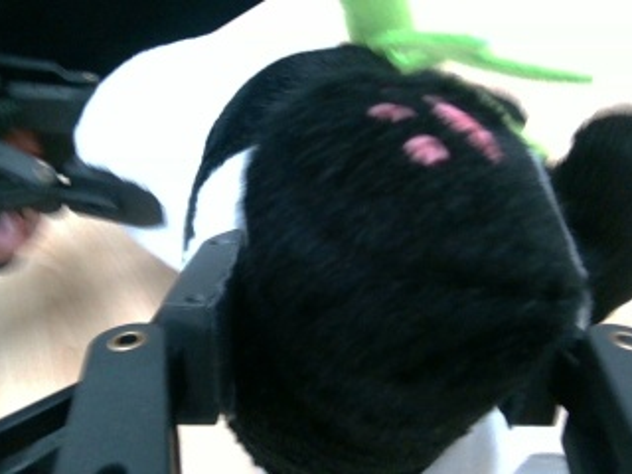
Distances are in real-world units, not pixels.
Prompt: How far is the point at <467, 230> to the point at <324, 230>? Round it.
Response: About 3 centimeters.

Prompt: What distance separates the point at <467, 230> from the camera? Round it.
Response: Maybe 8 centimeters.

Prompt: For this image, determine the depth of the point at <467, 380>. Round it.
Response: 7 centimeters from the camera.

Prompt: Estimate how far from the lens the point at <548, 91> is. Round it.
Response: 29 centimeters.

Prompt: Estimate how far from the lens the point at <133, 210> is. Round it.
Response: About 17 centimeters from the camera.

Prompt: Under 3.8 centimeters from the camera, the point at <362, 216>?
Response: Nope

